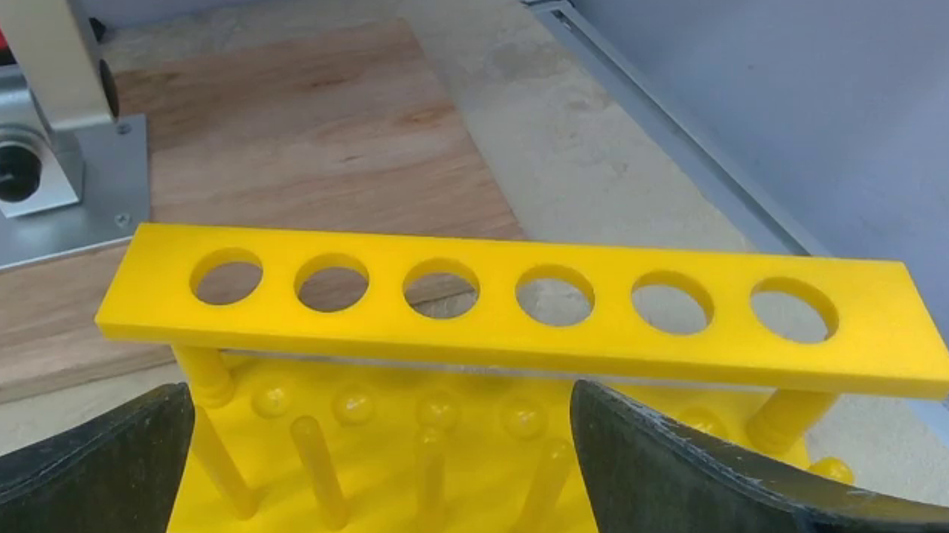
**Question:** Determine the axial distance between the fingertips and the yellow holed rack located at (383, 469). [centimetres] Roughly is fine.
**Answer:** 3 cm

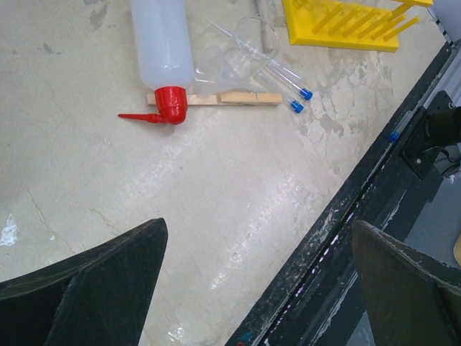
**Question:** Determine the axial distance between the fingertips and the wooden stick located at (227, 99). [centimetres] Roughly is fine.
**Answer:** 26 cm

